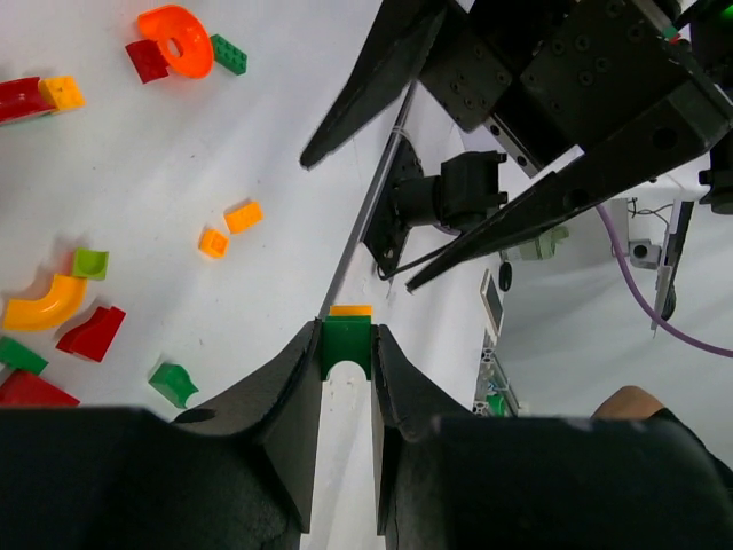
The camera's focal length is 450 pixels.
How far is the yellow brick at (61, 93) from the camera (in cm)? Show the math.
True size ≈ 1.7 cm
Endpoints: (58, 77), (65, 110)
Size in pixels = √((65 − 58)² + (110 − 77)²) = 34 px
Distance = focal length × true size / size in pixels = 450 × 1.7 / 34 = 22.5 cm
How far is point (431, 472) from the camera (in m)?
0.031
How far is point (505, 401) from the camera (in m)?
1.028
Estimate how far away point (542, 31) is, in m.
0.174
